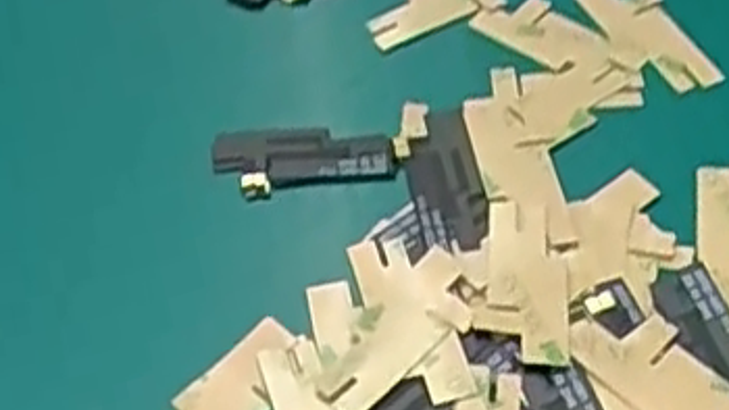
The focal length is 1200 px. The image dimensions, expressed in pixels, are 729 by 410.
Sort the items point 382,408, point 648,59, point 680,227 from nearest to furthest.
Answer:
point 382,408
point 680,227
point 648,59

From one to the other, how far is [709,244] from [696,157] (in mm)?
25

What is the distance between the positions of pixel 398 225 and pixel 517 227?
0.081ft

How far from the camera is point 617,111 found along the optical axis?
0.901ft

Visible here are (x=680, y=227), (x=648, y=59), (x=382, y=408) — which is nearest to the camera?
(x=382, y=408)

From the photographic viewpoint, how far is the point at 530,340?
23.2cm

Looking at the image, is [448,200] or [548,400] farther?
[448,200]

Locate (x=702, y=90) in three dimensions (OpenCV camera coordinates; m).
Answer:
(0.077, -0.026, 0.277)

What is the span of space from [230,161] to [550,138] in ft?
0.238

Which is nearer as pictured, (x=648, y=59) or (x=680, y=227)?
(x=680, y=227)

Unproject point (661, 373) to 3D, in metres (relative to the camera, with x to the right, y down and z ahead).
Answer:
(0.055, 0.031, 0.228)

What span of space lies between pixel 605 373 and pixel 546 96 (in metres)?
0.074

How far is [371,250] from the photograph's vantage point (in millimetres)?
250

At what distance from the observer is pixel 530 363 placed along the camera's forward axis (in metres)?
0.230

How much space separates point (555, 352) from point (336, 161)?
0.067 meters

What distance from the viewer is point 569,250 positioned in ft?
0.816

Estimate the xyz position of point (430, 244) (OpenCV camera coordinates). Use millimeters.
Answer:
(13, 8, 249)

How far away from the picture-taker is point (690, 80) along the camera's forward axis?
0.278m

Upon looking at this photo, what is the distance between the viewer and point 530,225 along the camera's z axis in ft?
0.827

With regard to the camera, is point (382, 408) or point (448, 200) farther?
point (448, 200)

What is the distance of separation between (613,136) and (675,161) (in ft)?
0.050

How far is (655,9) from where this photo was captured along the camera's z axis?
0.293 m

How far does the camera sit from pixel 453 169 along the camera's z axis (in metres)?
0.264
